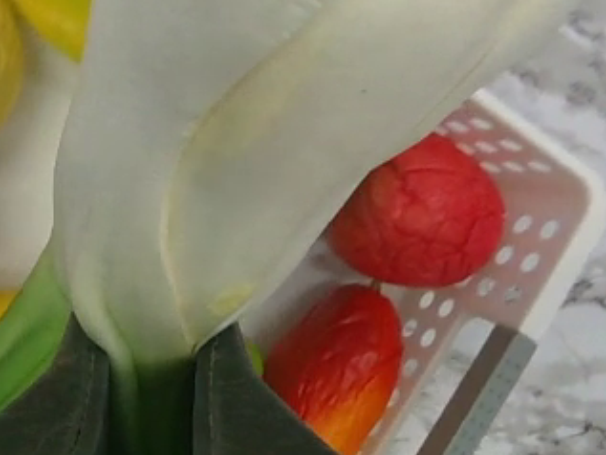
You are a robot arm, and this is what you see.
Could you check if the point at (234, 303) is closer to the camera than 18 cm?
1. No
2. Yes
2.

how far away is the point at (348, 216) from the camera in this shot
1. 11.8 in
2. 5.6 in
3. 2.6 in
1.

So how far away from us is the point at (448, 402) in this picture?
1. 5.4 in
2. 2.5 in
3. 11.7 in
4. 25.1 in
3.

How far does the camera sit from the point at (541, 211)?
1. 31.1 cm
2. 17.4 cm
1.

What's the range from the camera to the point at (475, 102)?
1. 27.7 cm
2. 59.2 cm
1.

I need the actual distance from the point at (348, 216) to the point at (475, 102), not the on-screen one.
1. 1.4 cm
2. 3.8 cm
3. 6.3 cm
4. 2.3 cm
3.

